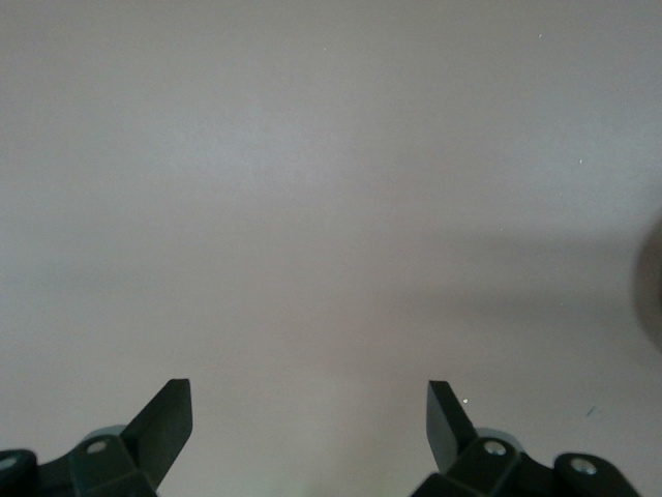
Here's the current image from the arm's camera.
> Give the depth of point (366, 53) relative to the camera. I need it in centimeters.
Roughly 56.9 cm
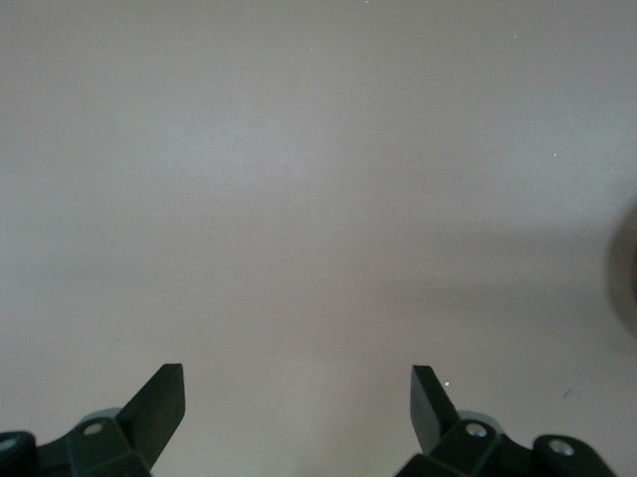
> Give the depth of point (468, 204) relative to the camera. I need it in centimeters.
Roughly 59.0 cm
